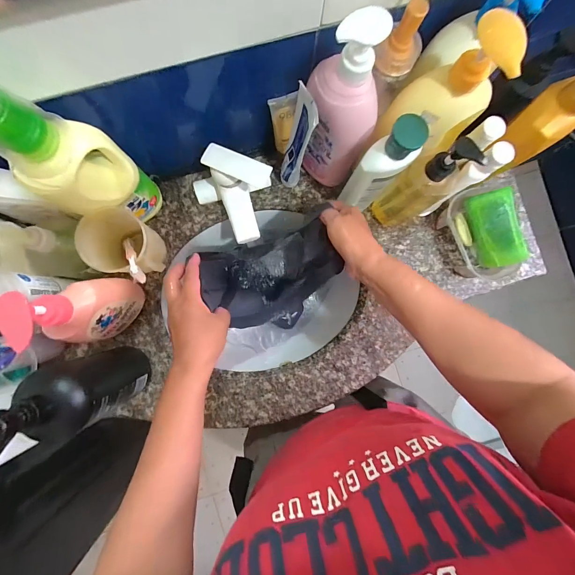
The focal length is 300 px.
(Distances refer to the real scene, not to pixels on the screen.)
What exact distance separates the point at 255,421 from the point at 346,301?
0.913 ft

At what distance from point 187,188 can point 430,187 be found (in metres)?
0.39

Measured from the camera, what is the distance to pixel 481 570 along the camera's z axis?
16.2 centimetres

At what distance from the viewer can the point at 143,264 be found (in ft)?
1.36

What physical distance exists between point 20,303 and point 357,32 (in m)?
0.41

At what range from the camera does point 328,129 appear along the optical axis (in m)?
0.40

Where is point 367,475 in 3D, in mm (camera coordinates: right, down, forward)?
(64, 150, 243)

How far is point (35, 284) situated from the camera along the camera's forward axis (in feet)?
1.25

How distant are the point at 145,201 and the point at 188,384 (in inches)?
11.53

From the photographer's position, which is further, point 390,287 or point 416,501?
point 390,287

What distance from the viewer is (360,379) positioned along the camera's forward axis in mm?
522

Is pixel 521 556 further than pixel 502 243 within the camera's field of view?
No

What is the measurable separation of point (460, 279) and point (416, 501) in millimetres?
425

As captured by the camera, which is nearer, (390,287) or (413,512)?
(413,512)

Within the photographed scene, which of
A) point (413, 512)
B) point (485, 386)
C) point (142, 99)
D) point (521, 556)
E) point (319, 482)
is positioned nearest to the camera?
point (521, 556)

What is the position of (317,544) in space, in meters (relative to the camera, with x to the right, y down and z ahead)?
(0.021, 0.179, 0.212)

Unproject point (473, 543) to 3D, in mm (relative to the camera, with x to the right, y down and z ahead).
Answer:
(108, 148, 176)

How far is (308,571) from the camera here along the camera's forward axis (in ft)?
0.65

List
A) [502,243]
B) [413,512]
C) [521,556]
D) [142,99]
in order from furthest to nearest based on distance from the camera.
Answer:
[502,243] > [142,99] > [413,512] > [521,556]

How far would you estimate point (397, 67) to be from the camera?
354 millimetres

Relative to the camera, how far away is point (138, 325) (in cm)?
51.0

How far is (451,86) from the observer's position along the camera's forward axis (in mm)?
321

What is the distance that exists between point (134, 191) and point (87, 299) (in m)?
0.16
